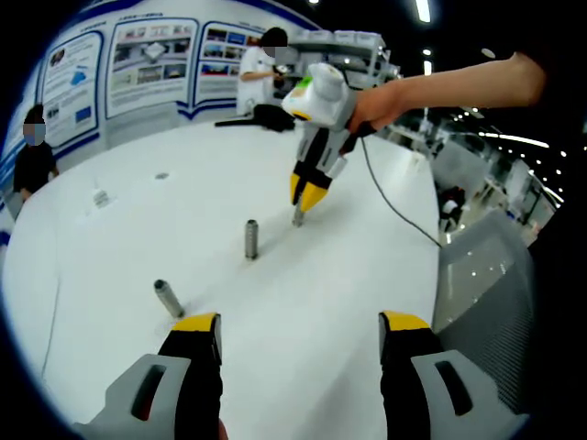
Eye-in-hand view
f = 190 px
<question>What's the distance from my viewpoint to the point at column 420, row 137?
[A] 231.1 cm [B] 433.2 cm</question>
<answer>[B]</answer>
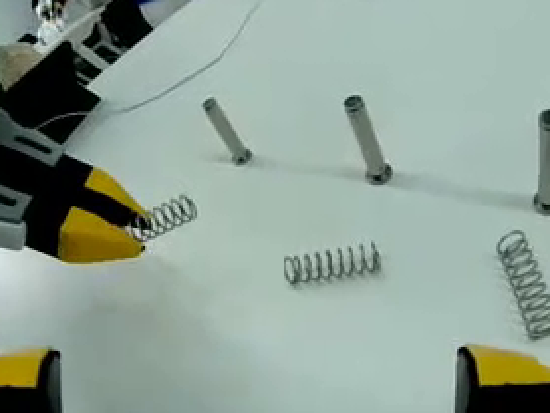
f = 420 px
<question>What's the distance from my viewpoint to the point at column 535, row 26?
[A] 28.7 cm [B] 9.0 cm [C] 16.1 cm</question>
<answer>[A]</answer>
